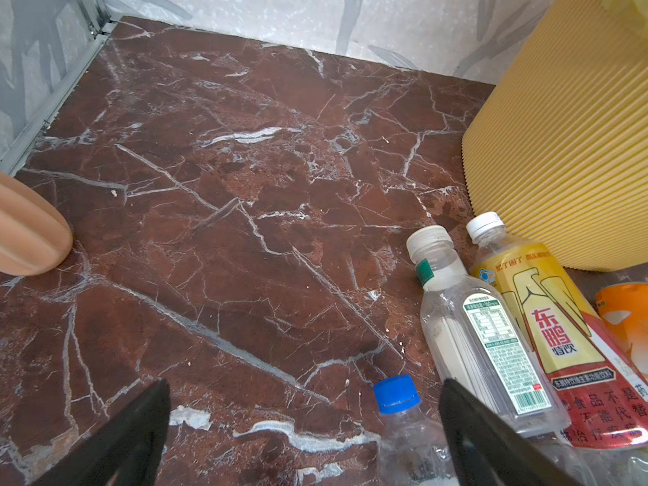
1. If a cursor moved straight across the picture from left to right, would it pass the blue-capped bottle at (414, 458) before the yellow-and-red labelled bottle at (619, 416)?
yes
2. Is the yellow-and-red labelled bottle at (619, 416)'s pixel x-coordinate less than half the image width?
no
